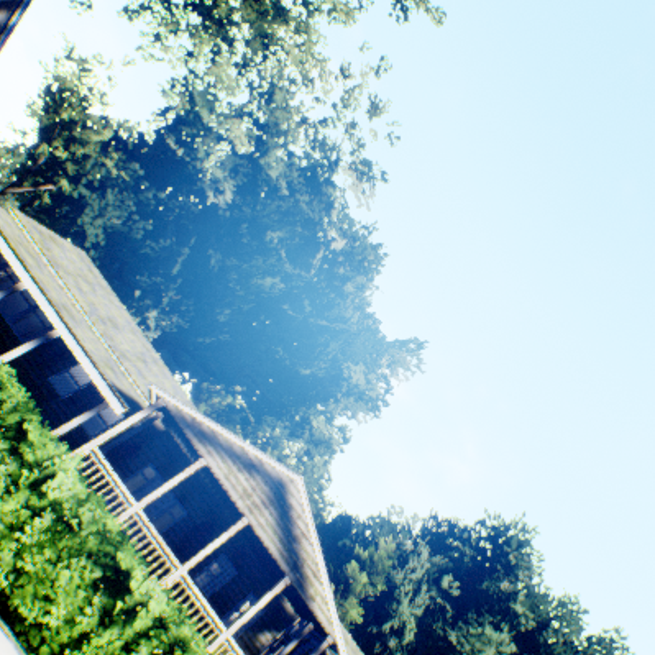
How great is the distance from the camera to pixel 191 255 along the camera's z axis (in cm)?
5376

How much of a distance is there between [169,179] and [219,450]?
38.3 metres

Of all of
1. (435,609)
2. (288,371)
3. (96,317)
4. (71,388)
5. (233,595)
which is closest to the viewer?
(233,595)

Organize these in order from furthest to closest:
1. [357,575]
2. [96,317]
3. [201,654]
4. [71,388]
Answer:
[357,575] > [71,388] > [96,317] > [201,654]

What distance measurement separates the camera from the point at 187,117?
48.8 meters

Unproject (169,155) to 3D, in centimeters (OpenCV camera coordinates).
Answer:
(-1418, -1584, 5128)

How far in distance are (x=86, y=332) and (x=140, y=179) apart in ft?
120

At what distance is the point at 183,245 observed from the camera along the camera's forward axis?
53.0 meters

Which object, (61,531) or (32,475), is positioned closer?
(61,531)

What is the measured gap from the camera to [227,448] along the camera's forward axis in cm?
1893

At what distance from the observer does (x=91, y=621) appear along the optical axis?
7846 millimetres

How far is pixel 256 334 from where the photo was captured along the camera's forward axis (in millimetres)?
56400

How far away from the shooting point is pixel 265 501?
18.7 metres

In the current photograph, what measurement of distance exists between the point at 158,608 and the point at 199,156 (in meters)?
45.9

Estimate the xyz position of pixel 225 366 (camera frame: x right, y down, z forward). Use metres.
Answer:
(-9.81, 4.05, 53.94)

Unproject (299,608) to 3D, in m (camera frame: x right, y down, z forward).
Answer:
(-1.00, 11.09, 20.58)

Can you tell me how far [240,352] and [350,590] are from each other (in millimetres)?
25547

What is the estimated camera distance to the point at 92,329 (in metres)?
23.4

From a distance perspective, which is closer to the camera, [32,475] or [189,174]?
[32,475]

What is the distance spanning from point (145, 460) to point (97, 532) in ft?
46.0

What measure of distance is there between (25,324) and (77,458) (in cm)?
2635

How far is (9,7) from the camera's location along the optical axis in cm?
2896

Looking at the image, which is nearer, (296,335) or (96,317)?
(96,317)
